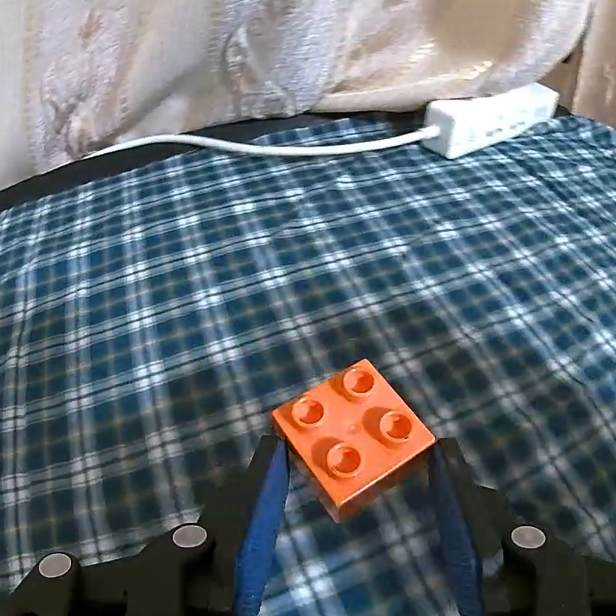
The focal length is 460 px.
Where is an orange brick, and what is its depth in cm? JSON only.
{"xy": [352, 430], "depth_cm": 11.3}
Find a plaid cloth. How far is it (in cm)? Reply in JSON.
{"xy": [48, 377], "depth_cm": 19.6}
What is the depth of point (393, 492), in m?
0.172
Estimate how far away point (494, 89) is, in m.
0.345
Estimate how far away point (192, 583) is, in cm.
6.9
